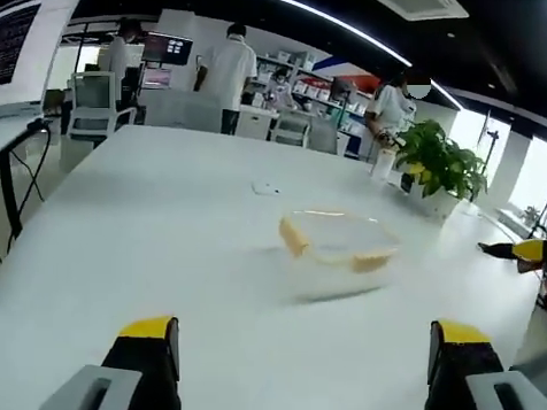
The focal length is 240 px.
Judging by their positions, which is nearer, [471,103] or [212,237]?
[212,237]

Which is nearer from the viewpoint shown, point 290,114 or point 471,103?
point 290,114

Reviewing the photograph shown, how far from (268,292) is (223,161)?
0.509 metres

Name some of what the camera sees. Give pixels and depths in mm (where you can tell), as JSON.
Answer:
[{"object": "white pot", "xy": [434, 202], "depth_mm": 715}, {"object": "round white counter", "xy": [172, 258], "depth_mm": 297}, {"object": "monitor", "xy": [6, 46]}]

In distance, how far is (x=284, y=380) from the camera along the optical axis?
0.594 feet

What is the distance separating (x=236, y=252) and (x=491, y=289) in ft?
1.923

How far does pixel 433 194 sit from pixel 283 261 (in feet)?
2.151

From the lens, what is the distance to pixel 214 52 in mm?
2179

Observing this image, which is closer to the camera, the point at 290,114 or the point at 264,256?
the point at 264,256

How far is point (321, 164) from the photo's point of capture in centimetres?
99.1

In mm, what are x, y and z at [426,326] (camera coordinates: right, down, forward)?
(215, 178, 267)

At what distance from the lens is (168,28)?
3783mm

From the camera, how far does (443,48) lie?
2665 millimetres

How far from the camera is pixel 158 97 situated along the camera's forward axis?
1157mm

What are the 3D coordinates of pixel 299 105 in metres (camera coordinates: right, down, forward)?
(0.503, -2.125, 4.856)

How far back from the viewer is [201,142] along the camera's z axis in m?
0.846

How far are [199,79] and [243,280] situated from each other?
266.1 cm

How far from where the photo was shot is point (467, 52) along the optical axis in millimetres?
2309
